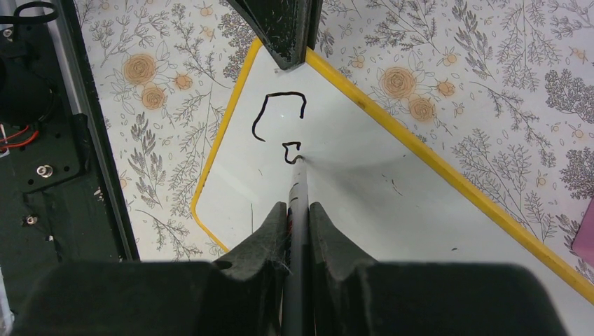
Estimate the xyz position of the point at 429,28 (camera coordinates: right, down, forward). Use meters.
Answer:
(0.156, -0.172, 0.360)

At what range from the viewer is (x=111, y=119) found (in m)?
0.35

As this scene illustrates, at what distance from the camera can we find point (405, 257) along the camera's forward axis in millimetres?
194

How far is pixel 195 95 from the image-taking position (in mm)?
350

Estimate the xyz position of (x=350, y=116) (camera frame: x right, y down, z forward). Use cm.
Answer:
(2.8, -3.0, 16.5)

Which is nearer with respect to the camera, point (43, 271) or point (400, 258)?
point (400, 258)

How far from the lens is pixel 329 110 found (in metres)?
0.17

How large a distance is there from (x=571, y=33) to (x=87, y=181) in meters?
0.59

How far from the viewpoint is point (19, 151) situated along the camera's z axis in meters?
0.33

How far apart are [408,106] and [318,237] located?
29.1 cm

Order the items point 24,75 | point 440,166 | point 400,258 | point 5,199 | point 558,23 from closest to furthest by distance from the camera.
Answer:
point 440,166
point 400,258
point 24,75
point 5,199
point 558,23

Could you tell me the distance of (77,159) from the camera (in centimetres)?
33.1

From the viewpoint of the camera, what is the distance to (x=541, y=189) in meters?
0.33

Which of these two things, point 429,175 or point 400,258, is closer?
point 429,175

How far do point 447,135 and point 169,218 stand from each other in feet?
1.06

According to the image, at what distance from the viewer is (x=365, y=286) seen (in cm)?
3.4

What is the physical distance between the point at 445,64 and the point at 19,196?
50.4cm
